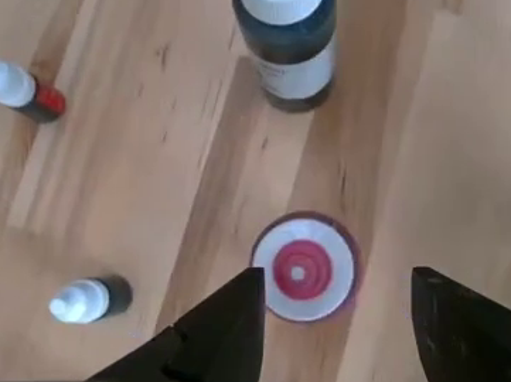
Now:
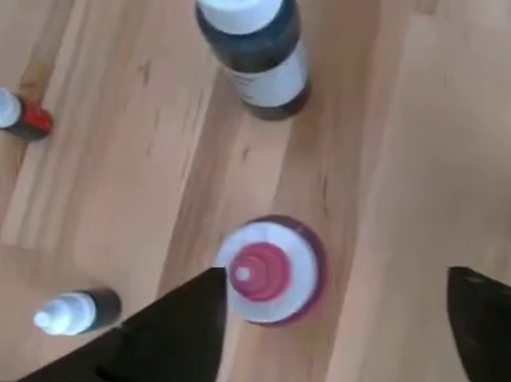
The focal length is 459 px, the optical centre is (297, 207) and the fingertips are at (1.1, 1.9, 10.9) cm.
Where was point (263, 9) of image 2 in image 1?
[306, 1]
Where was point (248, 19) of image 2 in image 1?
[290, 10]
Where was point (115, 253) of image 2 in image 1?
[127, 241]
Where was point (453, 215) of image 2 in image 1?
[470, 218]
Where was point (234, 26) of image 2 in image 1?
[274, 16]
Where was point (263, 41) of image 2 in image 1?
[301, 33]
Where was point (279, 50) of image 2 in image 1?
[315, 43]
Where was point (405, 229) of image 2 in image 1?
[422, 230]
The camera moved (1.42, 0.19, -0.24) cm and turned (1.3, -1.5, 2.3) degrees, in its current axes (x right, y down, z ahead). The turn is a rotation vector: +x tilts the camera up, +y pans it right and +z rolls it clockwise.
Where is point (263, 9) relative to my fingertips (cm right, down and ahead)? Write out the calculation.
In image 1: (306, 1)
Lens distortion: small
With the camera's turn undone = (306, 1) rotated by (-1.3, 1.5, -2.3) degrees = (310, 13)
Parallax in x = 310 - 263 = 47 px
Pixels from centre = 310 - 297 = 13 px
Depth = (focal length * move right - pixels from centre * move ahead) / parallax = (459 * 1.42 - 13 * (-0.24)) / 47 = (651.78 - (-3.12)) / 47 = 654.9 / 47 = 13.9 cm
Right of the camera = (x - centre x) * depth / focal length = (263 - 297) * 13.9 / 459 = -1.0 cm
Down from the camera = (y - centre y) * depth / focal length = (9 - 207) * 13.9 / 459 = -6.0 cm
Offset = (right, down, depth) - fingertips = (-1.0, -6.0, 13.9) - (1.1, 1.9, 10.9) = (-2.1, -7.9, 3.0) cm
Is that point where the fingertips would close? no
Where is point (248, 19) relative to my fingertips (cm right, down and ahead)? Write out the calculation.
In image 1: (290, 10)
Lens distortion: small
With the camera's turn undone = (290, 10) rotated by (-1.3, 1.5, -2.3) degrees = (294, 22)
Parallax in x = 294 - 248 = 46 px
Pixels from centre = 294 - 297 = -3 px
Depth = (focal length * move right - pixels from centre * move ahead) / parallax = (459 * 1.42 - (-3) * (-0.24)) / 46 = (651.78 - 0.72) / 46 = 651.06 / 46 = 14.2 cm
Right of the camera = (x - centre x) * depth / focal length = (248 - 297) * 14.2 / 459 = -1.5 cm
Down from the camera = (y - centre y) * depth / focal length = (19 - 207) * 14.2 / 459 = -5.8 cm
Offset = (right, down, depth) - fingertips = (-1.5, -5.8, 14.2) - (1.1, 1.9, 10.9) = (-2.6, -7.7, 3.3) cm
Is that point where the fingertips would close? no
